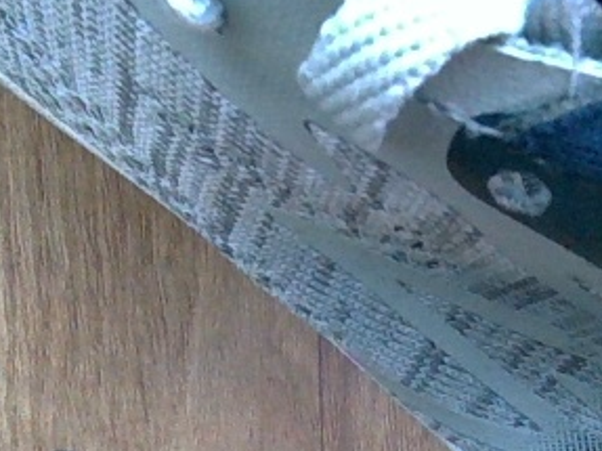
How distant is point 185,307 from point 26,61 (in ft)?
0.227

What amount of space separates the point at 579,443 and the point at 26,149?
11.0 cm

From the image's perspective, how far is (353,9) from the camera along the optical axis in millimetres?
60

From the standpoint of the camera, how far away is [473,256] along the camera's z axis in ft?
0.261

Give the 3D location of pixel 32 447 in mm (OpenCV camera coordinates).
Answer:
(-55, 46, 172)

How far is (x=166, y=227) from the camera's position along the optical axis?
0.531 feet

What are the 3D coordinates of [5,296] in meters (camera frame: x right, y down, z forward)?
(-0.057, 0.014, 0.163)

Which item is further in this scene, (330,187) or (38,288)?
(38,288)

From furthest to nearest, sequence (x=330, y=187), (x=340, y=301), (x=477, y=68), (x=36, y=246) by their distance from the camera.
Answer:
(x=36, y=246) → (x=340, y=301) → (x=330, y=187) → (x=477, y=68)

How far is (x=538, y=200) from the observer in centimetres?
6.6

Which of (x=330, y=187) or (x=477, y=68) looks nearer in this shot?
(x=477, y=68)

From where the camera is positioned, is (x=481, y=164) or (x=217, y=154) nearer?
(x=481, y=164)

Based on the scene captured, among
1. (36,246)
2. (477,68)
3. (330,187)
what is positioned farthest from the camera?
(36,246)

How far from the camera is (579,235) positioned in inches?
2.66

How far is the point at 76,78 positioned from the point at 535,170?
0.059m

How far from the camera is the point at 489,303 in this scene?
0.086 meters

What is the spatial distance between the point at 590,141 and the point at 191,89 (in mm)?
38

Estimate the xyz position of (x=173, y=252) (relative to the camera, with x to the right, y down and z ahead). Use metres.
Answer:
(-0.024, 0.006, 0.163)

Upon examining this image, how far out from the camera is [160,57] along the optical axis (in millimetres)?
81

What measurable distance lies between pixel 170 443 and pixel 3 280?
0.047 metres

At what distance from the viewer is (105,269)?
16.3 centimetres

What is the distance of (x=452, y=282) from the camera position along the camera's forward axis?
0.281ft
